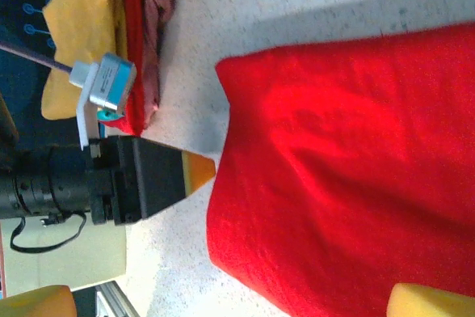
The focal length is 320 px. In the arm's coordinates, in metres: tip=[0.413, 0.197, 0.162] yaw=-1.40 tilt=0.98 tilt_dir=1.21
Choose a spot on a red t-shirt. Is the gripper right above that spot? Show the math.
Red t-shirt: at (354, 164)
Spot straight below the gripper: (418, 239)
Offset right in the image ≈ -0.036 m
Offset up in the image ≈ 0.043 m
Image right, in the arm's axes = (cos(yaw), sin(yaw)) = (cos(-1.40), sin(-1.40)) = (0.170, -0.985)
Image up, in the arm's axes = (-sin(yaw), cos(yaw)) = (0.985, 0.170)
Move = offset right · image right + offset up · image up = -0.036 · (0.170, -0.985) + 0.043 · (0.985, 0.170) = (0.036, 0.043) m
Goal = tip + move = (0.413, 0.197) + (0.036, 0.043) = (0.449, 0.240) m
Length of the move = √(0.036² + 0.043²) = 0.056 m
Lined up (within 0.02 m)? 0.056 ≥ 0.02, so no
